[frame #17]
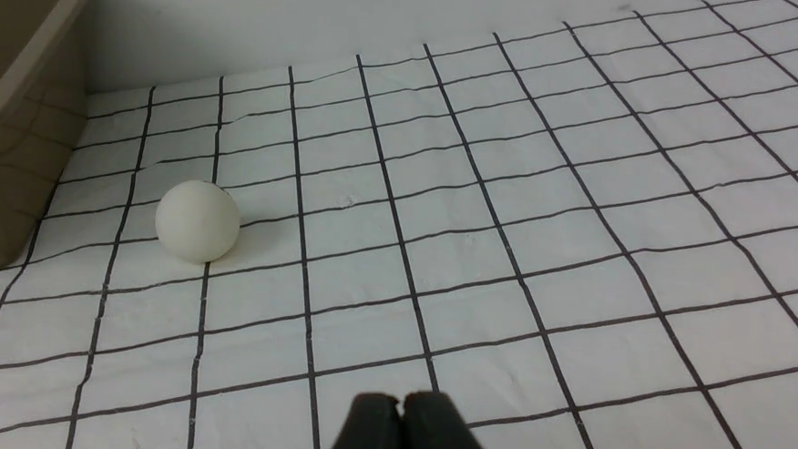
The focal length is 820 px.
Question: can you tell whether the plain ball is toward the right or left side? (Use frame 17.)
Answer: left

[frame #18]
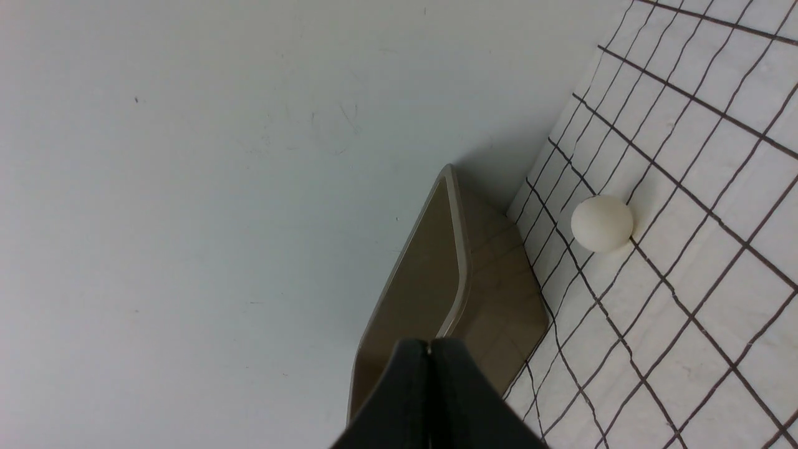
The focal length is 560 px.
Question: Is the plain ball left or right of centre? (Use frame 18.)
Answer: right

